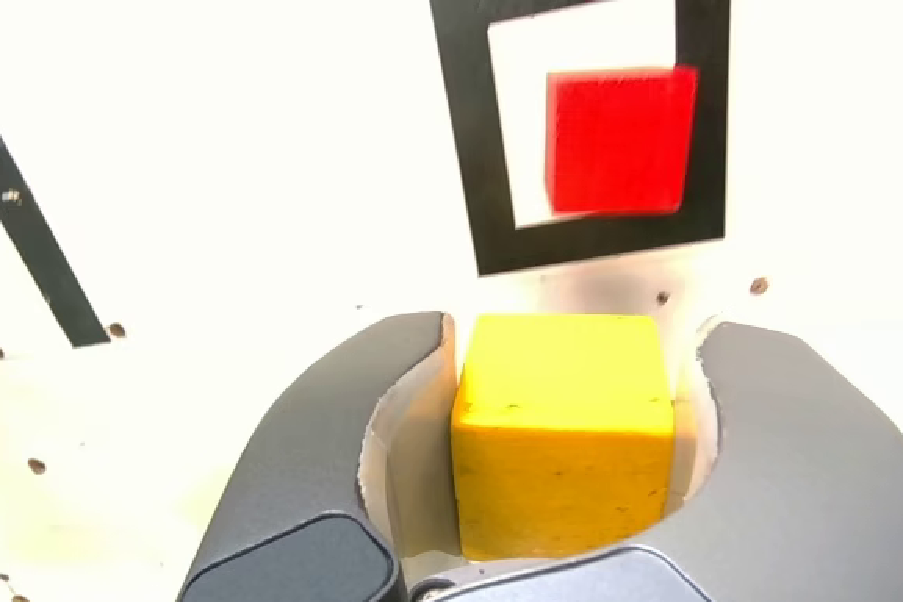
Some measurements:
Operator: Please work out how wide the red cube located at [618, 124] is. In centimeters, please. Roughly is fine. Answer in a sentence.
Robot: The estimated width of the red cube located at [618, 124] is 4 centimeters.
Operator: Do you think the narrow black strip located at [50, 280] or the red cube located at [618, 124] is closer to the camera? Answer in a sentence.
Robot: Between the narrow black strip located at [50, 280] and the red cube located at [618, 124], the lens is nearest to the red cube.
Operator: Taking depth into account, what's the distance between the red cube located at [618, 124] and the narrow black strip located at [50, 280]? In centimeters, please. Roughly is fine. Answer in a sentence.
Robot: The straight-line distance between the red cube located at [618, 124] and the narrow black strip located at [50, 280] is 24 centimeters.
